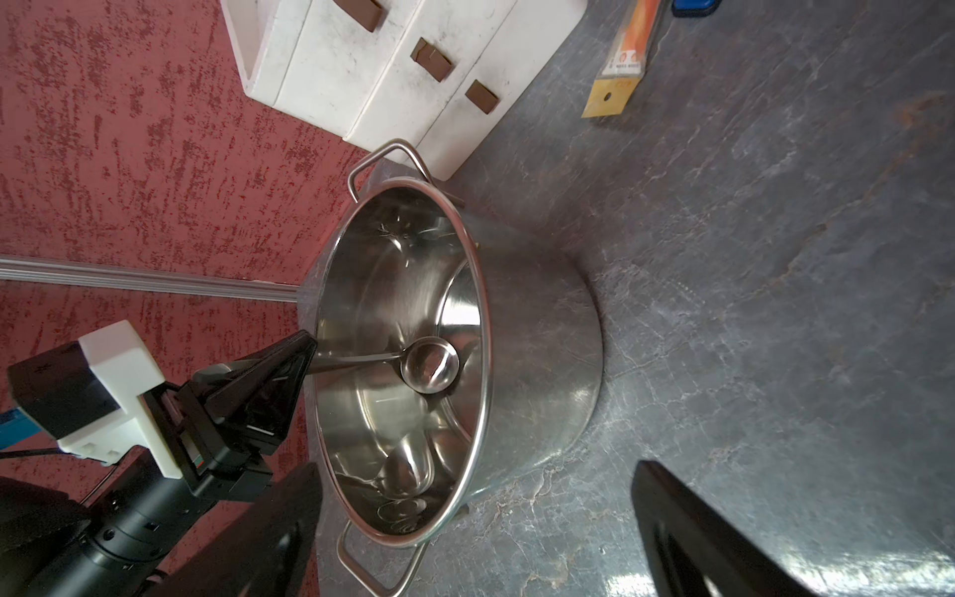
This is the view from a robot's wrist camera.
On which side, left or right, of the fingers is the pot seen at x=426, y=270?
left
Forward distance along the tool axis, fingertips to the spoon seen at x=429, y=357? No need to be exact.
26 centimetres
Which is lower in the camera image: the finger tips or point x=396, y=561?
point x=396, y=561
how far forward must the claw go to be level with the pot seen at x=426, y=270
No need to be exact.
31 centimetres
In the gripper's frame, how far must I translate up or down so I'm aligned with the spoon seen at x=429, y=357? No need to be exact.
down: 15 centimetres
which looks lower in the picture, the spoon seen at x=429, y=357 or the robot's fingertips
the robot's fingertips
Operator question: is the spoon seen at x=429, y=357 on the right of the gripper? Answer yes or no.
no
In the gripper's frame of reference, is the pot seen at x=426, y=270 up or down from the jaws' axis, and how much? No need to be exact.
down: 7 centimetres
